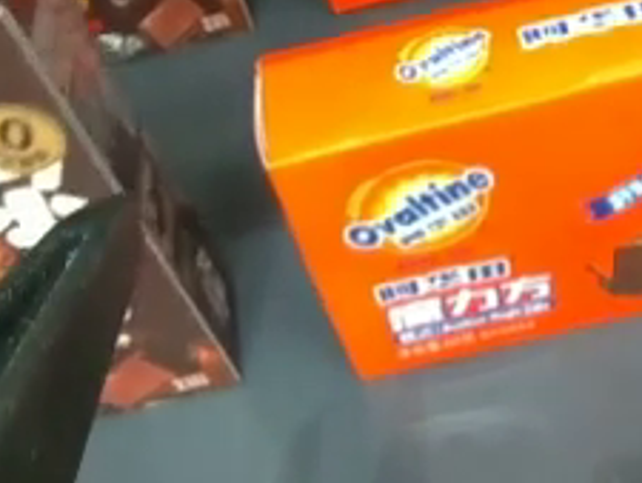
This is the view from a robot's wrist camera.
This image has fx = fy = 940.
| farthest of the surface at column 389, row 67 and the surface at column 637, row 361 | The surface at column 637, row 361. |
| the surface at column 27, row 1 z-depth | 204 millimeters. |
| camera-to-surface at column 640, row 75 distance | 212 millimeters. |
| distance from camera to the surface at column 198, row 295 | 280 millimeters. |
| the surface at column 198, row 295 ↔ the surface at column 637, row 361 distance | 133 millimeters. |
